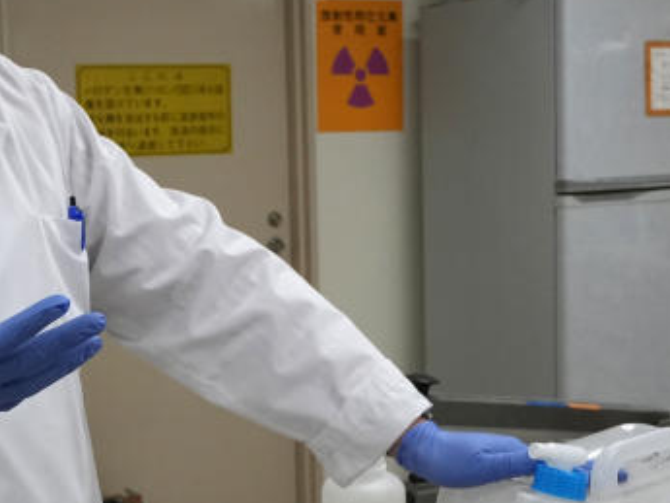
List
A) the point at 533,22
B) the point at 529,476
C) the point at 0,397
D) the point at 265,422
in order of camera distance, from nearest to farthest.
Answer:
the point at 0,397 < the point at 529,476 < the point at 265,422 < the point at 533,22

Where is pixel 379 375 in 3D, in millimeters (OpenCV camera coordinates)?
(50, 143, 1312)

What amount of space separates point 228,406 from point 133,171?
1.08 feet

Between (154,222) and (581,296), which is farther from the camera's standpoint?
(581,296)

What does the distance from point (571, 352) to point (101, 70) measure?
4.95 feet

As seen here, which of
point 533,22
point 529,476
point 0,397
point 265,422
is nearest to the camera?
point 0,397

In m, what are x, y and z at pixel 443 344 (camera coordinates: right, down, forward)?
(0.33, 0.28, 3.48)

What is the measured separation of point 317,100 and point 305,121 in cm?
7

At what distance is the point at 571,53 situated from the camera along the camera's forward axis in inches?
118

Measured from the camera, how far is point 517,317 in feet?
10.5

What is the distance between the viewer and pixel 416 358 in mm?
3627

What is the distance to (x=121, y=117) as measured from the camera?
3228 mm

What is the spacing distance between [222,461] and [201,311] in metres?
2.16

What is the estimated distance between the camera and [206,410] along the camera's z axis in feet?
11.2

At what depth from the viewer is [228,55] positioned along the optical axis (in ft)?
11.1

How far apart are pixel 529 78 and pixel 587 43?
0.17 m

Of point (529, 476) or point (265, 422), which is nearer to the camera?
point (529, 476)

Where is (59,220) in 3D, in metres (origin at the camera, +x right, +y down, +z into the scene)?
(-0.32, -0.04, 1.29)

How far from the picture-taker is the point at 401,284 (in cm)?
356

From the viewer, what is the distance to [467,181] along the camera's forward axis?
3318mm

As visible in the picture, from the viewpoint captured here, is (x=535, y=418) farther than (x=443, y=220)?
No

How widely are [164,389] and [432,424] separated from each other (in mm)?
2193

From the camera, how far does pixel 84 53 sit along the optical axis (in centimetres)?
317
